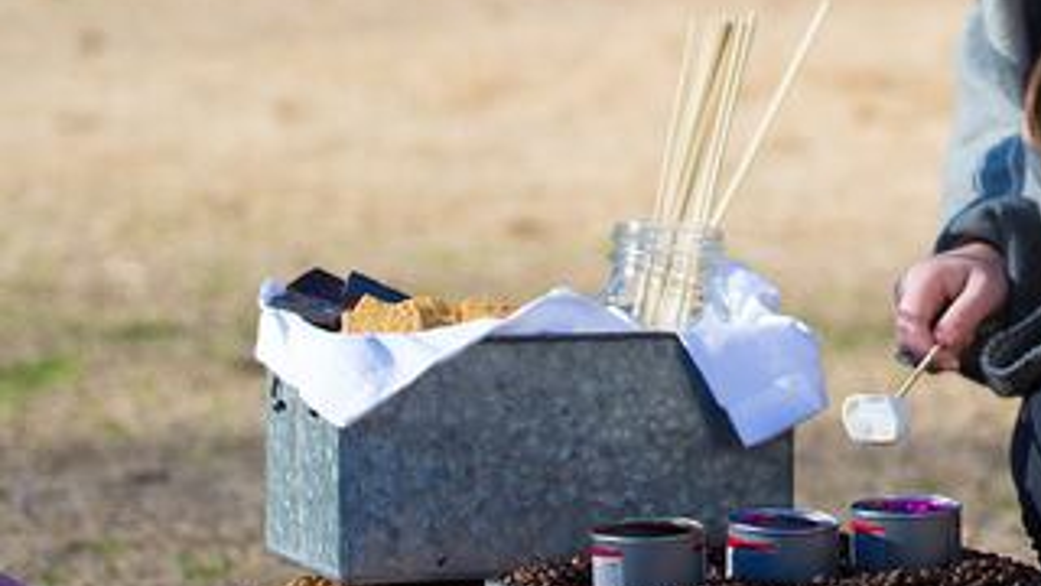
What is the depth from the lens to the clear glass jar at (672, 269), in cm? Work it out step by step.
Edges: (607, 273), (720, 273)
Actual size across the line of sight: about 9.9 cm
Size in the image = 720 - 607 = 113 px
Focal length: about 3690 px
Distance from the camera = focal length * actual size / size in the image = 3690 * 9.9 / 113 = 323.3 cm
